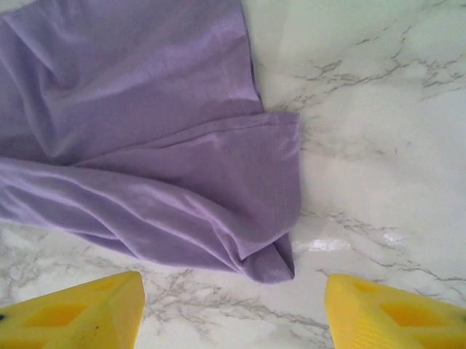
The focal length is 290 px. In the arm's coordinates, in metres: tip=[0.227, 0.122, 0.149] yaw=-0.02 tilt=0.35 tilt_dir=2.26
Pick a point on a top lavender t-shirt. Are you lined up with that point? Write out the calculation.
Top lavender t-shirt: at (143, 148)
Going straight down, the gripper lands at: (275, 194)
Offset right in the picture ≈ -0.113 m
Offset up in the picture ≈ 0.035 m
Picture right, in the arm's axes = (cos(yaw), sin(yaw)) = (cos(-0.02), sin(-0.02)) = (1.000, -0.020)
Picture up, in the arm's axes = (-sin(yaw), cos(yaw)) = (0.020, 1.000)
Move = offset right × picture right + offset up × picture up = -0.113 × (1.000, -0.020) + 0.035 × (0.020, 1.000) = (-0.112, 0.037) m
Goal = tip + move = (0.227, 0.122) + (-0.112, 0.037) = (0.115, 0.159) m
Distance to move = √((-0.112)² + 0.037²) = 0.118 m
Lined up (within 0.02 m)? 0.118 ≥ 0.02, so no
